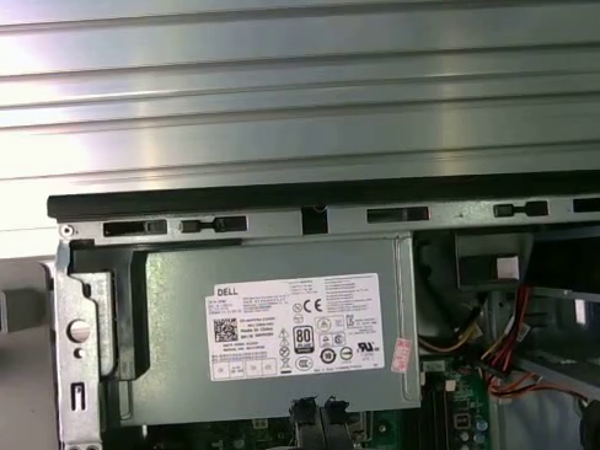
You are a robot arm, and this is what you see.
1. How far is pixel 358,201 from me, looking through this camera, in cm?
About 20.9 centimetres.
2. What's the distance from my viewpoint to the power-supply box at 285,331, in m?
About 0.212 metres.
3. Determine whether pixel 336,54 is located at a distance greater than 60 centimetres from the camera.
No.
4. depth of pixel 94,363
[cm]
About 19.2 centimetres.
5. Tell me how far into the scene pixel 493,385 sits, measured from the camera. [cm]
About 33.4 centimetres.
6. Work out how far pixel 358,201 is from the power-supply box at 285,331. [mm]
About 65 millimetres.
